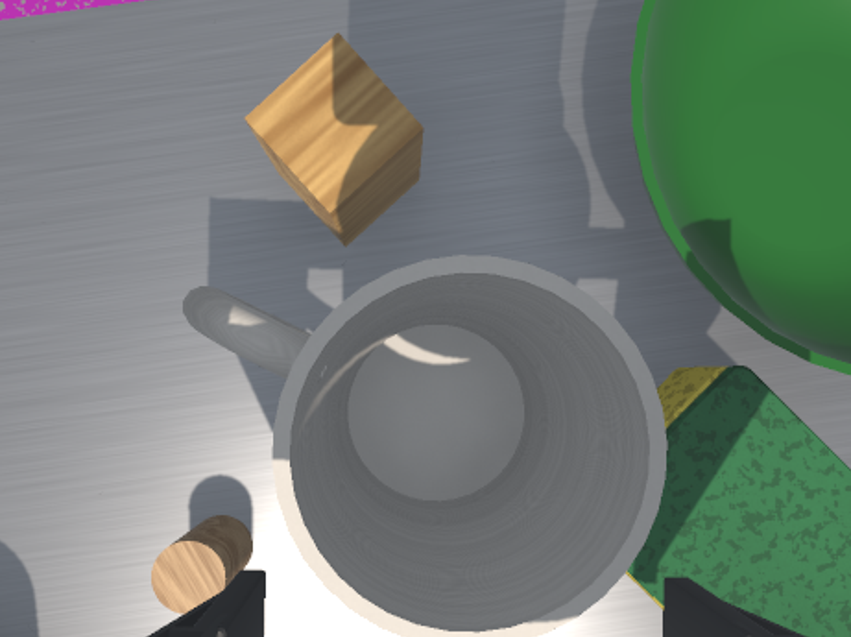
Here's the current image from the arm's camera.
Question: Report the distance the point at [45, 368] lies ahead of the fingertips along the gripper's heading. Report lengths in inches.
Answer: 2.0 in or so.

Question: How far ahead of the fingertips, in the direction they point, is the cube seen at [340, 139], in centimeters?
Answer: 1.3 cm or so.

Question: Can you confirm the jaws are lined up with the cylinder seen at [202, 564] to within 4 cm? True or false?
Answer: False.

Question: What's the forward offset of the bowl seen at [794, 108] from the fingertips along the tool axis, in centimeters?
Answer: The bowl seen at [794, 108]: 4.2 cm.

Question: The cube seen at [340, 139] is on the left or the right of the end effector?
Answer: My answer: left.

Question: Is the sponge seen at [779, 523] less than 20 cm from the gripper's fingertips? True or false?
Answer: True.

